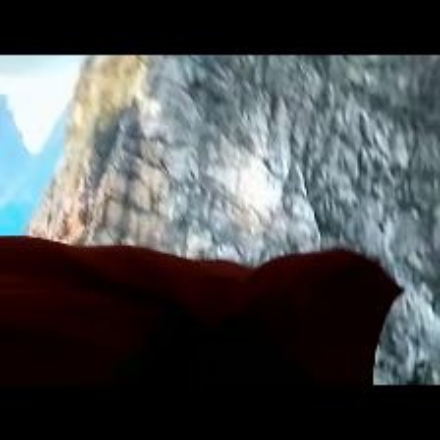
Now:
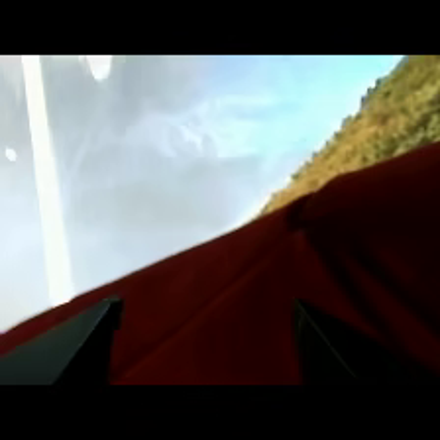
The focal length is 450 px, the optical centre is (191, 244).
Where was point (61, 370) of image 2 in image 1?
on the gripper
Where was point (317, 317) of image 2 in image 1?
on the gripper
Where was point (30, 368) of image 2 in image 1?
on the gripper
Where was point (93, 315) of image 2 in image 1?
on the gripper
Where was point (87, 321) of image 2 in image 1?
on the gripper
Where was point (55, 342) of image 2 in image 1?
on the gripper
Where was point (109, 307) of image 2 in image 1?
on the gripper
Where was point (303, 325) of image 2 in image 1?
on the gripper
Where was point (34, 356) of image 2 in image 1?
on the gripper
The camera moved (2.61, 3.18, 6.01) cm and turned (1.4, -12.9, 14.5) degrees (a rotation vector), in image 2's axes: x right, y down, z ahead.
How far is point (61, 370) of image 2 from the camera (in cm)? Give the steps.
Match in image 1: it moves with the camera, so can't triangulate
Depth ≈ 11.5 cm
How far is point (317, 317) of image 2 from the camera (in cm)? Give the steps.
Match in image 1: it moves with the camera, so can't triangulate
Depth ≈ 14.5 cm
